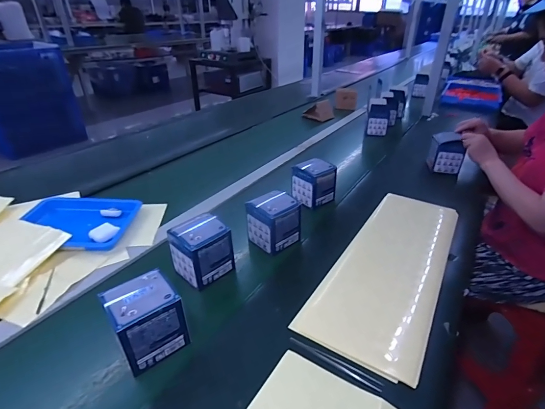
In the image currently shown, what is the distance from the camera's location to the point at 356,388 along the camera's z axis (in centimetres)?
40.5

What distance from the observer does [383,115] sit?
128.3 centimetres

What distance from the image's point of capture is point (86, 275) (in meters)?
0.608

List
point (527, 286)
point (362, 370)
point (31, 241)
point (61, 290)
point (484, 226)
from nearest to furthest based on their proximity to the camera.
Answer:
point (362, 370)
point (61, 290)
point (31, 241)
point (527, 286)
point (484, 226)

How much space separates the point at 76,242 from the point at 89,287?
131mm

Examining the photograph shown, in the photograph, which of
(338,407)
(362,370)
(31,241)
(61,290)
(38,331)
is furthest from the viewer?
(31,241)

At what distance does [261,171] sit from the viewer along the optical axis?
1.029 metres

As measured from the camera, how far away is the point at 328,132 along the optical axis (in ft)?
4.208

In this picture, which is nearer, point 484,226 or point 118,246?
point 118,246

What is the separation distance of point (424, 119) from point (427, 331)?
1.287 metres

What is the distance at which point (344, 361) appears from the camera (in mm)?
442

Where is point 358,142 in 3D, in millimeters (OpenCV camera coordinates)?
(429, -310, 1590)

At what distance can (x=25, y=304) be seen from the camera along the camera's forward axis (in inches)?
21.62

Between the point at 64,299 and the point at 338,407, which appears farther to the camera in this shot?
the point at 64,299

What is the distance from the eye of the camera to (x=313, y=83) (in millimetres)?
1751

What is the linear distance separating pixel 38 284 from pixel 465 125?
114.4 centimetres

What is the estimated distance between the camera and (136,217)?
748 mm

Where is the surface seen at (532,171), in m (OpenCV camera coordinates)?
(0.669, -0.086, 0.790)

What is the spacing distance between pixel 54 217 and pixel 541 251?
1195 millimetres

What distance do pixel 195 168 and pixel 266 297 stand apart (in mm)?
592

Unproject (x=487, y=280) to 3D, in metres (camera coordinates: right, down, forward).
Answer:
(0.636, 0.223, 0.915)

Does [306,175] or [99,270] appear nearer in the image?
[99,270]

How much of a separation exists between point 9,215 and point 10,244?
0.134 metres
